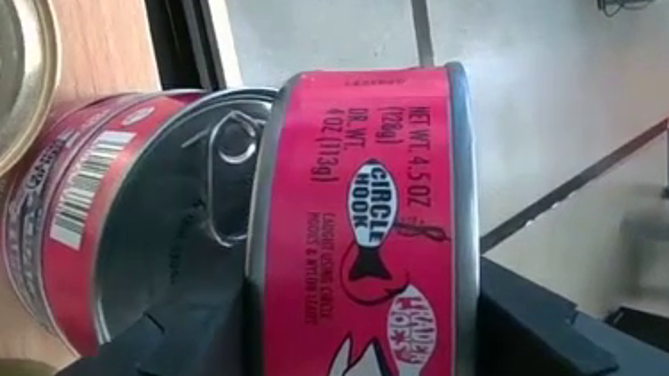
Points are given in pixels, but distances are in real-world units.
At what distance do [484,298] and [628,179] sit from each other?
3338 millimetres

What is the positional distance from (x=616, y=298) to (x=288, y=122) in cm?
342.4

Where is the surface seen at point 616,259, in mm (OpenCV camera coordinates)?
(1440, 363, 3083)

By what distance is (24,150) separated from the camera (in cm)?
15.2

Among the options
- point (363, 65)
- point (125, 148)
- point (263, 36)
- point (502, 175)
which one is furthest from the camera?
point (502, 175)

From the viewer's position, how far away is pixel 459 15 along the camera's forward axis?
1929mm

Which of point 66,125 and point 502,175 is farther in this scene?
point 502,175

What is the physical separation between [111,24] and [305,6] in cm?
133.8

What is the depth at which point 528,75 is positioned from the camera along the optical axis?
2272mm

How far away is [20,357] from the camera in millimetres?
197

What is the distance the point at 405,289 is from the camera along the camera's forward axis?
0.276 feet

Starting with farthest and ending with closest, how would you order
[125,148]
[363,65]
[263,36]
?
1. [363,65]
2. [263,36]
3. [125,148]

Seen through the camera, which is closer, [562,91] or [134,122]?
[134,122]

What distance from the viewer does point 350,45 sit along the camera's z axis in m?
1.603

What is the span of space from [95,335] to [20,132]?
63mm

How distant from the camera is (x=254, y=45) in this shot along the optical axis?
138.2 centimetres

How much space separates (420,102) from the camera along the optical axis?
0.098 m

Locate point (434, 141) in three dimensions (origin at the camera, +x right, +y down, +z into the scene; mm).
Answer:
(16, -7, 92)

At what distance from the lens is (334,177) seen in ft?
0.293

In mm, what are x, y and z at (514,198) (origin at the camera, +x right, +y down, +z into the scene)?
(702, 39, 2327)

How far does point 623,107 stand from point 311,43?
6.650ft

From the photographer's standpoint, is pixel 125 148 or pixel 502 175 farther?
pixel 502 175

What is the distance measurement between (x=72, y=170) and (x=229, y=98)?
1.66 inches
